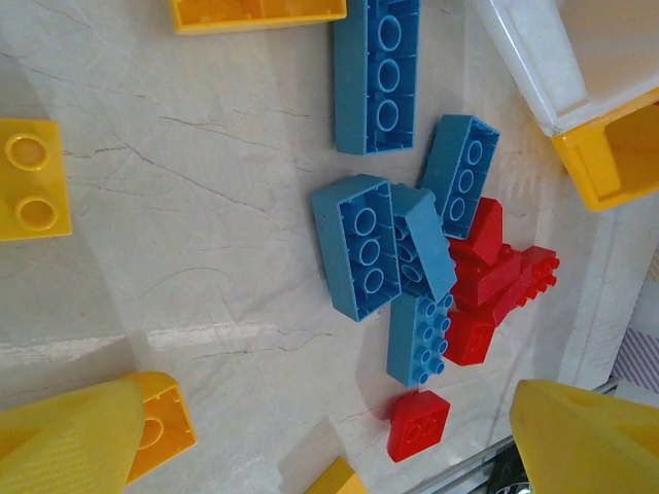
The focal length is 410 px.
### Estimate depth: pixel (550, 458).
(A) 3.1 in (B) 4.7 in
A

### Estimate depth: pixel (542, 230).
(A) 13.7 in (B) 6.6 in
A

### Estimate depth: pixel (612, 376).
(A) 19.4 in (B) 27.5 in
B

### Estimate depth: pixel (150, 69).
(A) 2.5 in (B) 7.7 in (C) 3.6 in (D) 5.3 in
D

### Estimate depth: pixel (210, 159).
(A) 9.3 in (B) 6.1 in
B

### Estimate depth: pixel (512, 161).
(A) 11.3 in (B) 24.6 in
A

